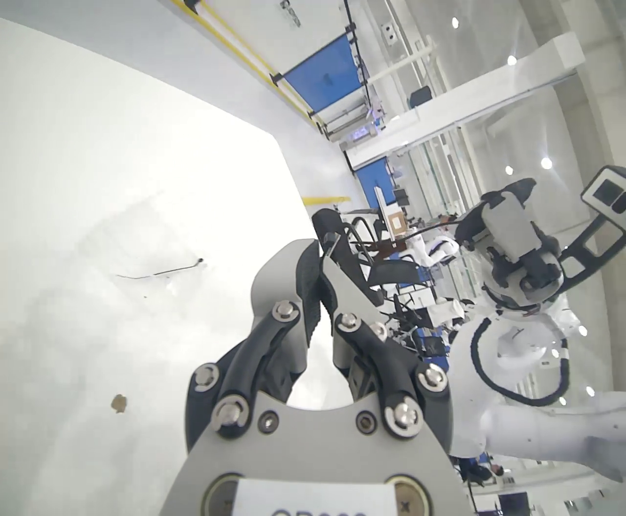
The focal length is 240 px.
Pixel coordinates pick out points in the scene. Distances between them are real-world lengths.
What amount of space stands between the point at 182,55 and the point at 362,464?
2142mm

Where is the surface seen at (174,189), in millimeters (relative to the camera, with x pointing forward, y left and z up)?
(288, 182, 87)

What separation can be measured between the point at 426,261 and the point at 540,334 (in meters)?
2.298

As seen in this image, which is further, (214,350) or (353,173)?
(353,173)

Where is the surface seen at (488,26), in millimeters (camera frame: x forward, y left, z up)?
(3484, -2855, 3902)

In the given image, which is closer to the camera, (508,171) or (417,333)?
(417,333)

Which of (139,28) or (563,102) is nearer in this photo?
(139,28)

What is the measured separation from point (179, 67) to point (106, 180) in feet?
5.667

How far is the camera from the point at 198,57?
1.609 m

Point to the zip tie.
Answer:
[330, 240]

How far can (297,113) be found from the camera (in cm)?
355.2

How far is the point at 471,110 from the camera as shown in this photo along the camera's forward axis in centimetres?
390.8

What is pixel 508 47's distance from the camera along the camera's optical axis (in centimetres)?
342.4

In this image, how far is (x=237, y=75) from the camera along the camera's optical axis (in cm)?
210.7

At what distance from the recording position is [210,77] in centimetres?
167.3

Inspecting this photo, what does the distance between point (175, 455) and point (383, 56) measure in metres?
5.983

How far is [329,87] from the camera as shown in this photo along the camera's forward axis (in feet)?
11.407

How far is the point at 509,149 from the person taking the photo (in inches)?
182.05
